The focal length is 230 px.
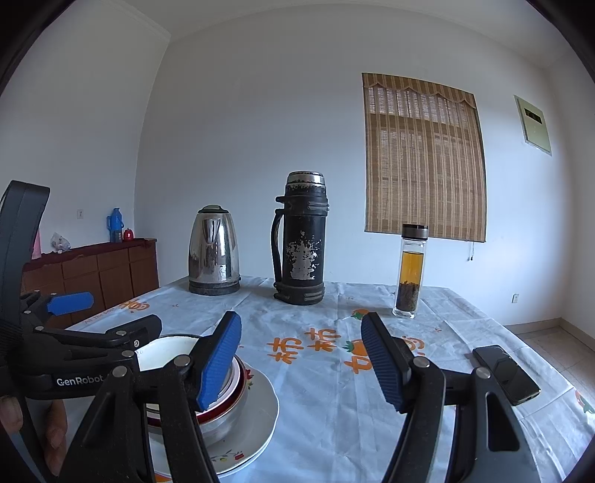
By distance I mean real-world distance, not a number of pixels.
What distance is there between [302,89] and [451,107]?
142.5 cm

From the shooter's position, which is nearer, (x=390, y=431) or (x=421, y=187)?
(x=390, y=431)

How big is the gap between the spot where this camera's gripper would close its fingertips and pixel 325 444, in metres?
0.161

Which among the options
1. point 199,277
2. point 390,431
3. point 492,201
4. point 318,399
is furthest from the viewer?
point 492,201

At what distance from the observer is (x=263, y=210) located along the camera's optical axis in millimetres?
1881

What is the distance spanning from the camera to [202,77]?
5.893 feet

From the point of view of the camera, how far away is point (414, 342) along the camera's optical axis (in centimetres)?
36.6

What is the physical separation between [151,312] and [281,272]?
357 mm

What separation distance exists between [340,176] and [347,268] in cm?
74.4

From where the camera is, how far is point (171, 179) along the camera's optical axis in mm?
2022

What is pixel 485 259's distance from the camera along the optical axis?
1.576 meters

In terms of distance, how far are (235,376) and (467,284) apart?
84.84 inches

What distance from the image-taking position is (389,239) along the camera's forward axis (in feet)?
5.718

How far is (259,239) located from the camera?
1.928 metres

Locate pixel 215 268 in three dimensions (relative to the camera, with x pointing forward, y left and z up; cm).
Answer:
(60.3, 23.3, -3.5)

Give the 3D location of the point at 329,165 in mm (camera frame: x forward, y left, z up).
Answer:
(1732, -238, 728)

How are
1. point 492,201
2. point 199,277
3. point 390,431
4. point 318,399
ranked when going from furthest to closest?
point 492,201 > point 199,277 > point 318,399 > point 390,431

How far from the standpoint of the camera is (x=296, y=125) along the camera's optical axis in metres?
1.718

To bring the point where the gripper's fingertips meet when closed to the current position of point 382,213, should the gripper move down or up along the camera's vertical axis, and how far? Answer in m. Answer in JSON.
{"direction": "up", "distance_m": 0.383}

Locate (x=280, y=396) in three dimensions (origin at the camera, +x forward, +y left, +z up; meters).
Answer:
(0.245, 0.024, -0.175)

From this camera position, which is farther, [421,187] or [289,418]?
[421,187]

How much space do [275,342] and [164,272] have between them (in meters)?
2.337

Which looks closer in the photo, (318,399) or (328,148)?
(318,399)

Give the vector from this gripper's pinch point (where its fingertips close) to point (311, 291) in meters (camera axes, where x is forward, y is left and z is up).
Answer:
(0.434, -0.029, -0.052)

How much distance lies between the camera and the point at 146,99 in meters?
1.930

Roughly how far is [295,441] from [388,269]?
5.786ft

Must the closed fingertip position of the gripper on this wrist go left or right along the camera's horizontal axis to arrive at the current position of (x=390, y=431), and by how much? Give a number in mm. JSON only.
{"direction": "right", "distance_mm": 98}
